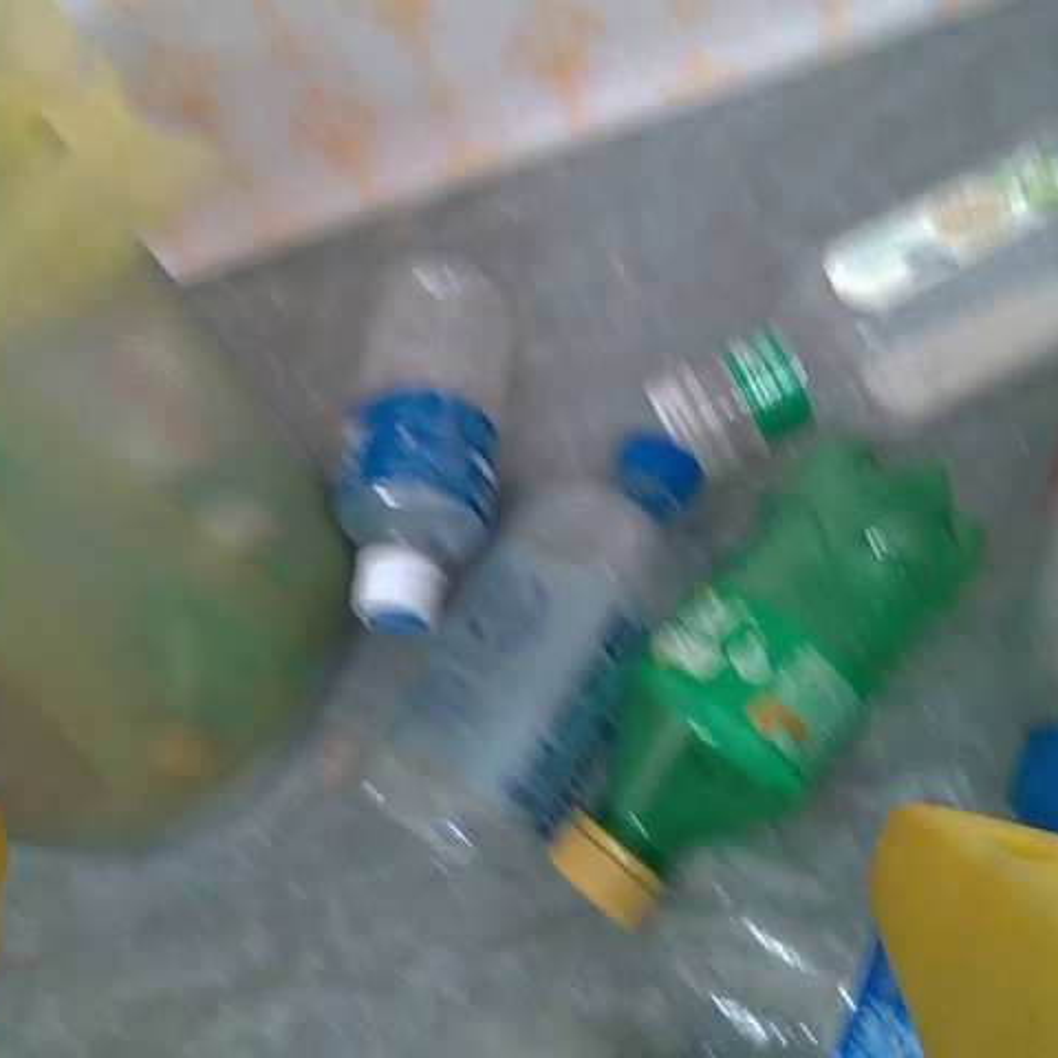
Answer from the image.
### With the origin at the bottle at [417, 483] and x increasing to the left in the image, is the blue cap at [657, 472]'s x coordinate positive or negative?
Negative.

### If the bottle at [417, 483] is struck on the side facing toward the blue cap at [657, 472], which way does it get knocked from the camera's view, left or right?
Left.

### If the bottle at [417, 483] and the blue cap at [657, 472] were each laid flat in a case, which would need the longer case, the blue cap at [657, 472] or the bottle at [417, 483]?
The bottle.

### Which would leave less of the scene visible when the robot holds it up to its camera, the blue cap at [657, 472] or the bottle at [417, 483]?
The bottle.

